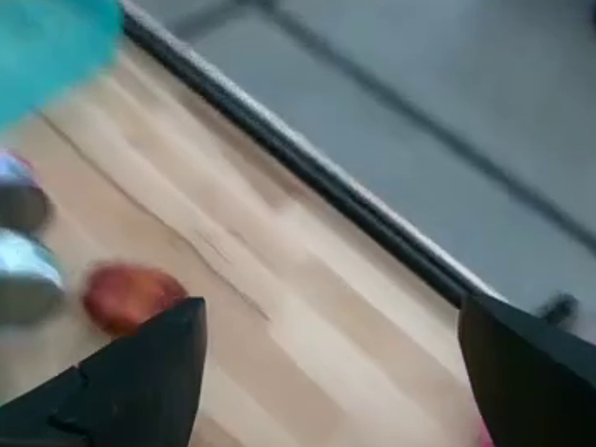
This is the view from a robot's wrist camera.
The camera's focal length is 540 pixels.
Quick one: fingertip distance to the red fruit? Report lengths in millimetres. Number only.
293

